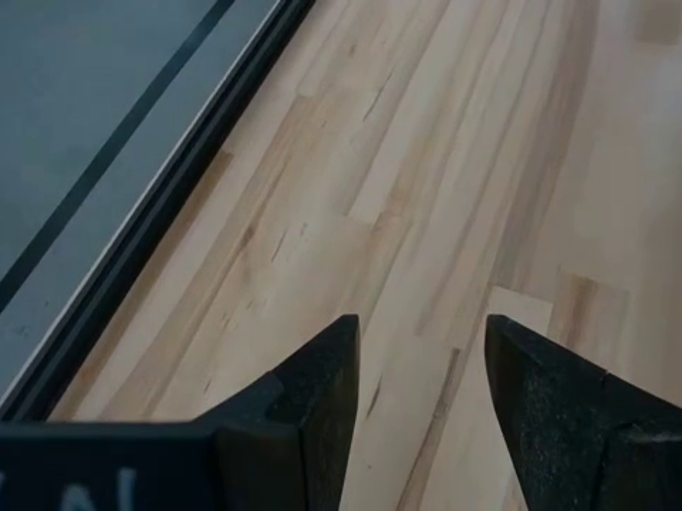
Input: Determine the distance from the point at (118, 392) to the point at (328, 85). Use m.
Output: Straight line: 0.298 m.
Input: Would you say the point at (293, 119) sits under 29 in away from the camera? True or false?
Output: True
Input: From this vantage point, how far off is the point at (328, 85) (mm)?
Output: 419 mm, roughly.
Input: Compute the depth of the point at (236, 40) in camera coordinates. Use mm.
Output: 1771 mm.
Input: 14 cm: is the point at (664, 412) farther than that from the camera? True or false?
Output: False
